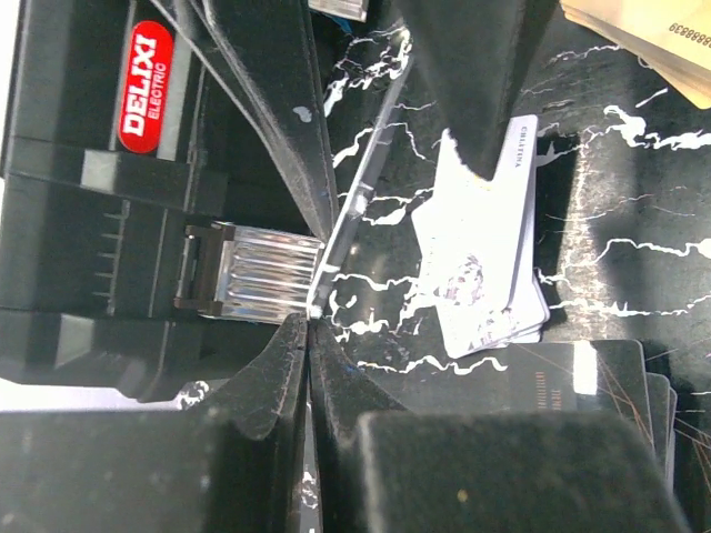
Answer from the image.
### Give me the range from the camera to the spot at (150, 264).
29.6 cm

### What's the z-distance of the spot at (261, 38) from the camera?
10.9 cm

### Tell me the distance between the camera and the spot at (314, 183).
13.6 cm

### What's the range from the camera to the spot at (496, 243)?
22.5 cm

### From the camera, how far is the spot at (161, 139)?
29.4 cm

### Estimate the distance between the camera and the spot at (667, 142).
19.3 cm

### what is distance of the spot at (574, 260) to the camera
21.5 cm

